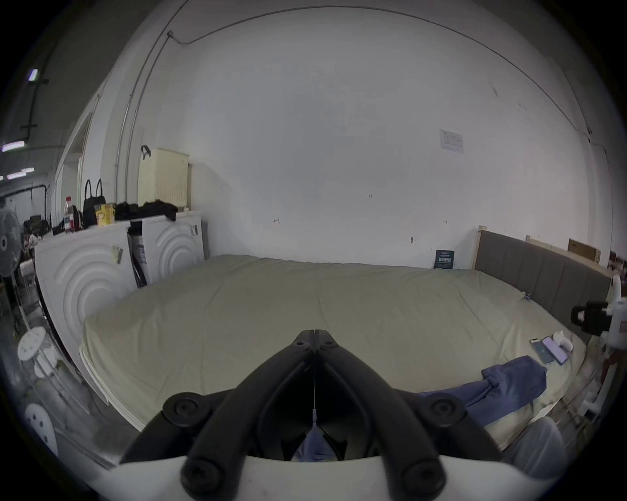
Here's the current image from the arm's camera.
> How far from the camera would you say the point at [254, 133] is?
A. 118.6 centimeters
B. 238.6 centimeters
C. 480.2 centimeters
A.
> For the point at [398, 219] and the point at [223, 384], whose distance to the camera is larger?
A. the point at [398, 219]
B. the point at [223, 384]
A.
> Measure how far the point at [362, 144] and the point at [398, 219] are from each other.
A. 257.8 centimeters
B. 58.2 centimeters
C. 157.0 centimeters
D. 95.6 centimeters
B.
> which one closer to camera, the point at [362, 144] or the point at [233, 190]?
A. the point at [233, 190]
B. the point at [362, 144]
B.
> Straight-line distance, the point at [233, 190] to the point at [254, 133]?
A. 11.9 centimeters
B. 23.8 centimeters
C. 94.9 centimeters
D. 47.6 centimeters
D.
> What is the depth value of the point at [225, 123]?
A. 118.5 centimeters
B. 60.0 centimeters
A.
> Is the gap between the camera and the point at [391, 184] smaller than 70 centimeters?
A. Yes
B. No
B.
> How far is the point at [391, 184] located from the point at [225, 123]?
A. 95.1 centimeters
B. 139.7 centimeters
B.
